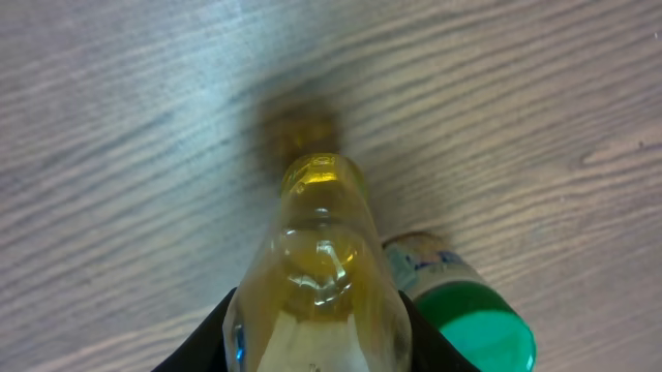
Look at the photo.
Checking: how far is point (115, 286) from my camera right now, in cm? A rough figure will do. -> Around 21 centimeters.
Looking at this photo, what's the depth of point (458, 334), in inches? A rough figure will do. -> That's 6 inches.
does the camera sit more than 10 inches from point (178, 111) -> No
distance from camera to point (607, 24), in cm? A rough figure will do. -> 21 centimeters or so.
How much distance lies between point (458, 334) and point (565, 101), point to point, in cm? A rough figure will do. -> That's roughly 17 centimeters.
